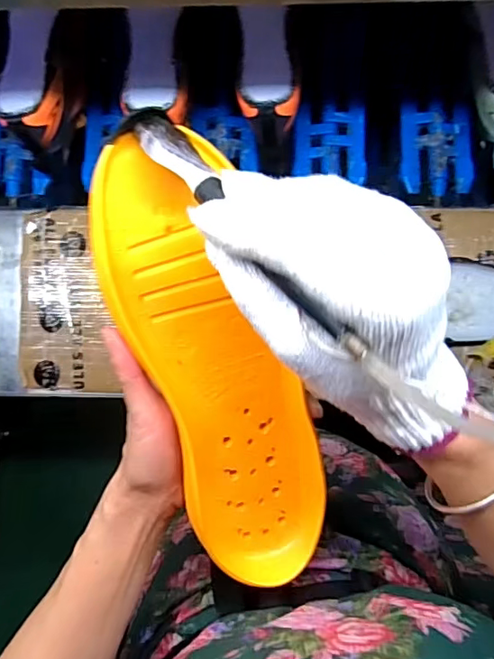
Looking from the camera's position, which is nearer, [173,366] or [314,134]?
[173,366]

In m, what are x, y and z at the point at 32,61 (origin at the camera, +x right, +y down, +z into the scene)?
(-0.253, -0.315, 0.612)

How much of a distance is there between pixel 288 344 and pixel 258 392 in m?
0.103

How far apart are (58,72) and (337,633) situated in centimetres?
64.3

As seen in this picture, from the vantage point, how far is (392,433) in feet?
0.828

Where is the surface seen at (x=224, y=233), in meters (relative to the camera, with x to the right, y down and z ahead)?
(-0.009, -0.040, 0.215)

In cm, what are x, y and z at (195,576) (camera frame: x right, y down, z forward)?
(-4.0, 18.9, 39.7)

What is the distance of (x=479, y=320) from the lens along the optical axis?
60.7 centimetres

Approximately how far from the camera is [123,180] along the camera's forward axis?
268 millimetres

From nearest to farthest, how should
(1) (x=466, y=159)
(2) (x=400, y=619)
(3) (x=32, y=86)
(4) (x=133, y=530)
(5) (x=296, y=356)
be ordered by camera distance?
(5) (x=296, y=356) → (2) (x=400, y=619) → (4) (x=133, y=530) → (3) (x=32, y=86) → (1) (x=466, y=159)

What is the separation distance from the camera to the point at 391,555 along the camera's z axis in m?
0.392

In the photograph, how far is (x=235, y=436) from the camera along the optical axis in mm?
324

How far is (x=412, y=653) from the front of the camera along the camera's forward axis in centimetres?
23.5

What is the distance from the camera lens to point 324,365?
0.736 ft

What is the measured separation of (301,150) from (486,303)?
0.299 meters

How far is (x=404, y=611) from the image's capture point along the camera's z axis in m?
0.275

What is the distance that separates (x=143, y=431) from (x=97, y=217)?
0.407 ft

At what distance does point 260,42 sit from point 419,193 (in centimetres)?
26.8

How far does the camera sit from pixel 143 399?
299mm

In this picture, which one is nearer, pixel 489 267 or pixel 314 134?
pixel 489 267

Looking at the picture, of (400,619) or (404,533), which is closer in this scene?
(400,619)

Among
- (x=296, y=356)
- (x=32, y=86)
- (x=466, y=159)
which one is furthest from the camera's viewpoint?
(x=466, y=159)

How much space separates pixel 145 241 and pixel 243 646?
0.699 feet
